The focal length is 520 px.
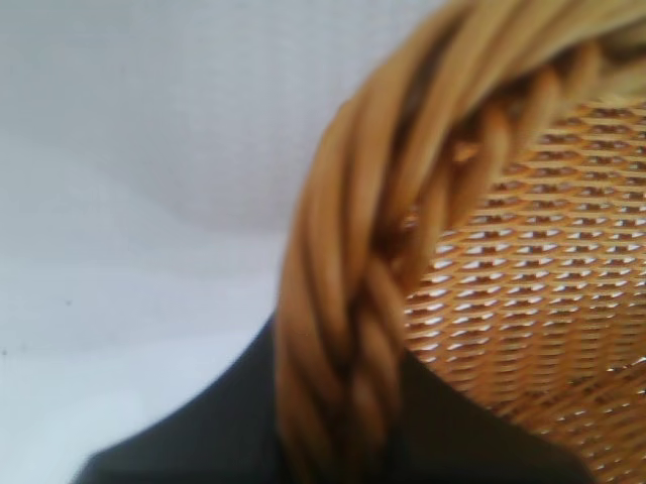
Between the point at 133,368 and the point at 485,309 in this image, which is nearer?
the point at 485,309

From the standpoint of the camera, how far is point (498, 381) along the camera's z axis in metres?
0.20

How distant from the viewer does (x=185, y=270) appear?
21.8 centimetres

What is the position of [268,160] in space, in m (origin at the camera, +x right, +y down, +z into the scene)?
(-0.024, -0.027, 0.211)

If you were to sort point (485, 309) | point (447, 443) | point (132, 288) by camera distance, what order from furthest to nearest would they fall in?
point (132, 288) > point (485, 309) > point (447, 443)

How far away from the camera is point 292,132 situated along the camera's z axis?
0.688 ft

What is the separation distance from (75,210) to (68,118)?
3.4cm

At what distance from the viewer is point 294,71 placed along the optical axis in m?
0.20

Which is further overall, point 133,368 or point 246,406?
point 133,368

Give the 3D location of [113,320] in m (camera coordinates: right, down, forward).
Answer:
(-0.088, 0.038, 0.216)

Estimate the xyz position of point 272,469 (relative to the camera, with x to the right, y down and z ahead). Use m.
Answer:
(-0.006, 0.026, 0.057)

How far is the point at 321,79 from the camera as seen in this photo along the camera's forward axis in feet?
0.67

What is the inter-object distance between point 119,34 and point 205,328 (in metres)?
0.12

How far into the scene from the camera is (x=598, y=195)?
0.18m

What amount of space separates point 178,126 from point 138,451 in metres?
0.15

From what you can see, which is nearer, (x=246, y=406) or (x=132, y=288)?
(x=246, y=406)

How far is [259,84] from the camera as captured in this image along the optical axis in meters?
0.20

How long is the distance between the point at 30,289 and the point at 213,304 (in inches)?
2.74

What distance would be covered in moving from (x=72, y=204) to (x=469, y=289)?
0.15 m

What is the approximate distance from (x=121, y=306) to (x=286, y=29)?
0.13 meters

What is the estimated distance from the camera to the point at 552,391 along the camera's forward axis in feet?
0.68

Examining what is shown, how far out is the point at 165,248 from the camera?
0.694 feet

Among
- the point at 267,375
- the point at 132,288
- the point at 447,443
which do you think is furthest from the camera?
the point at 132,288
